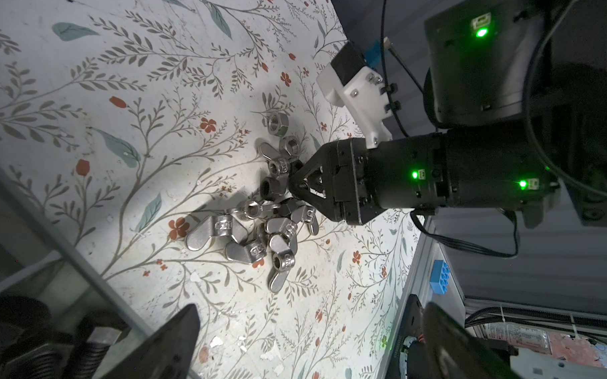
- 3D dist the spot at pixel 506,79 to the spot at pixel 191,339: 0.188 m
- depth to the spot at pixel 506,79: 0.113 m
- the spot at pixel 157,66 depth estimate: 0.190 m
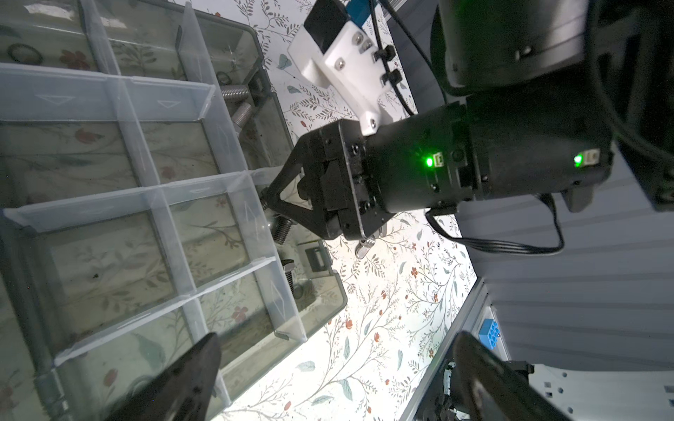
- 3D dist the spot at pixel 93,380 to the spot at pixel 569,152: 0.303 m
- depth to the spot at pixel 442,300: 0.475 m
- the spot at pixel 65,206 depth estimate: 0.132 m
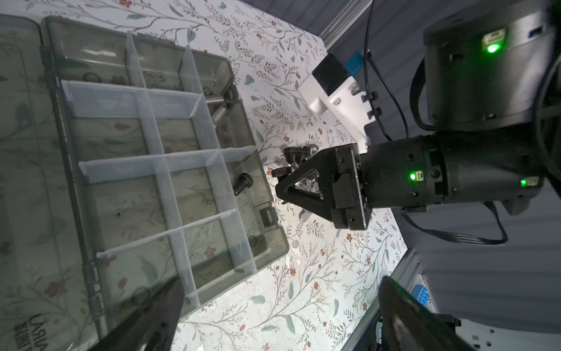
- 3D dist the spot at pixel 111,111 to the spot at pixel 306,326: 0.386 m
- depth to the spot at pixel 306,326: 0.313 m
- the spot at pixel 305,227 depth estimate: 0.376 m
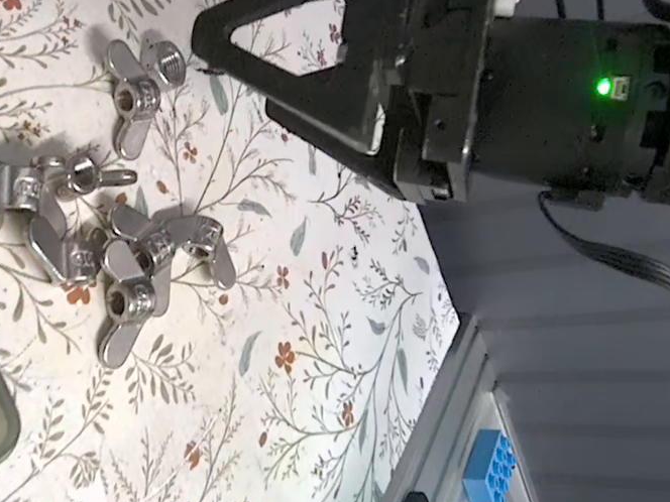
- 3D dist the spot at pixel 196,438 to the spot at pixel 59,208: 0.135 m
- depth to the spot at pixel 163,387: 0.332 m
- the spot at pixel 379,63 depth estimate: 0.220 m
